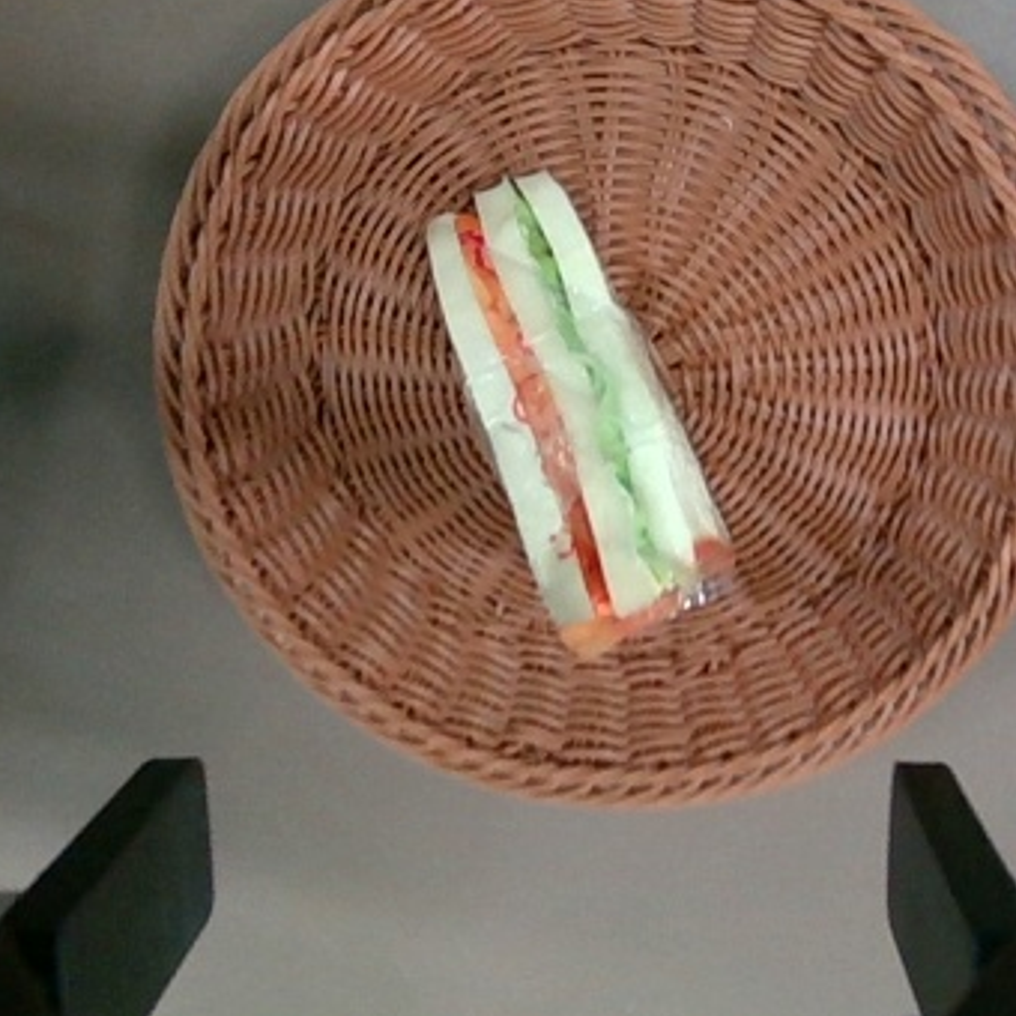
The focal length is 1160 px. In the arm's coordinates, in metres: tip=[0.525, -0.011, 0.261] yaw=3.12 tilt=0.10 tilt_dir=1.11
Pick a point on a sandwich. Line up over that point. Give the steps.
Sandwich: at (572, 419)
Going straight down, the gripper lands at: (622, 448)
Error right in the image ~ -0.014 m
Error up in the image ~ 0.006 m
Image right, in the arm's axes = (cos(yaw), sin(yaw)) = (cos(3.12), sin(3.12)) = (-1.000, 0.022)
Image up, in the arm's axes = (-sin(yaw), cos(yaw)) = (-0.022, -1.000)
Move = error right * image right + error up * image up = -0.014 * (-1.000, 0.022) + 0.006 * (-0.022, -1.000) = (0.014, -0.006) m
Goal = tip + move = (0.525, -0.011) + (0.014, -0.006) = (0.539, -0.017) m
Distance to move = sqrt(0.014**2 + (-0.006)**2) = 0.015 m
Lined up before the move (within 0.02 m)? 0.015 < 0.02, so yes
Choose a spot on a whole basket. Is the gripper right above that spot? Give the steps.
Whole basket: at (877, 273)
Going straight down, the gripper lands at: (622, 448)
Error right in the image ~ 0.081 m
Error up in the image ~ 0.036 m
Image right, in the arm's axes = (cos(yaw), sin(yaw)) = (cos(3.12), sin(3.12)) = (-1.000, 0.022)
Image up, in the arm's axes = (-sin(yaw), cos(yaw)) = (-0.022, -1.000)
Move = error right * image right + error up * image up = 0.081 * (-1.000, 0.022) + 0.036 * (-0.022, -1.000) = (-0.082, -0.034) m
Goal = tip + move = (0.525, -0.011) + (-0.082, -0.034) = (0.443, -0.045) m
Distance to move = sqrt((-0.082)**2 + (-0.034)**2) = 0.089 m
Lined up (within 0.02 m)? 0.089 >= 0.02, so no
